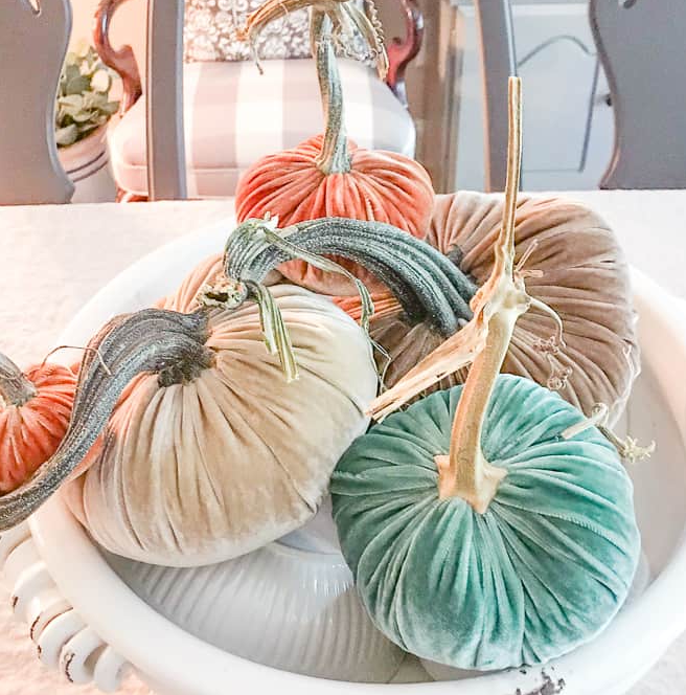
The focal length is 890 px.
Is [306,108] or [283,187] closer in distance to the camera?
[283,187]

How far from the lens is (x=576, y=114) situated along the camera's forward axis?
1.32m

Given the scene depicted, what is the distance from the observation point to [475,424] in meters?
0.23

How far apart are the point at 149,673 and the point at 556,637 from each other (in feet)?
0.38

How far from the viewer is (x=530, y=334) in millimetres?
307

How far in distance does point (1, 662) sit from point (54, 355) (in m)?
0.13

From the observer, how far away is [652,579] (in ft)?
0.95

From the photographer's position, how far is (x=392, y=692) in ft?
0.78

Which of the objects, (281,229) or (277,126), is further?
(277,126)

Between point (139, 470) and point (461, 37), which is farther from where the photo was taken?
point (461, 37)

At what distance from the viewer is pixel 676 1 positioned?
0.76 metres

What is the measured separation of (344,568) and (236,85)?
43.2 inches

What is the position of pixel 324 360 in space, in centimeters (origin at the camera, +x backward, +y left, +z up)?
(-27, 1, 0)

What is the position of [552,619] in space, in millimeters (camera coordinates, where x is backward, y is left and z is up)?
(-233, -56, -72)

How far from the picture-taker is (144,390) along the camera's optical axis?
0.88ft

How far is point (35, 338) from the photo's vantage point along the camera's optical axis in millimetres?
523

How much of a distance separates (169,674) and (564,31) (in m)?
1.19

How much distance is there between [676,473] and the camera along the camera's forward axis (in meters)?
0.33

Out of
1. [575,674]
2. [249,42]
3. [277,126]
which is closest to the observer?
[575,674]

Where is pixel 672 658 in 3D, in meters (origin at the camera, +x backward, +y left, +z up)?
(-0.36, -0.13, -0.13)

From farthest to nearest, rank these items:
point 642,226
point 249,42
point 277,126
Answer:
point 277,126 → point 642,226 → point 249,42

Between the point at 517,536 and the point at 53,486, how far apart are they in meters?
0.13
